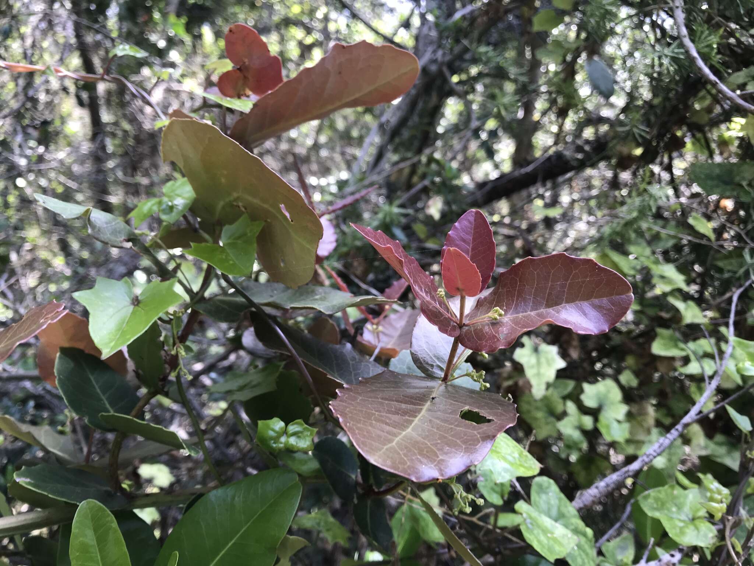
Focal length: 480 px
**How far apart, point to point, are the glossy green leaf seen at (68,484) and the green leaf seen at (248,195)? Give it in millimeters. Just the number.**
156

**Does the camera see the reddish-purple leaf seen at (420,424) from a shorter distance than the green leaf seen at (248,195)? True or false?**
True.

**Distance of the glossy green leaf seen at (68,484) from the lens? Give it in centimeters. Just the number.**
22.3

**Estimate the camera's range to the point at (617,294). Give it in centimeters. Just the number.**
18.2

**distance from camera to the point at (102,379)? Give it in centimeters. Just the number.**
25.2

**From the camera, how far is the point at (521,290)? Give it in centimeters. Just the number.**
19.9

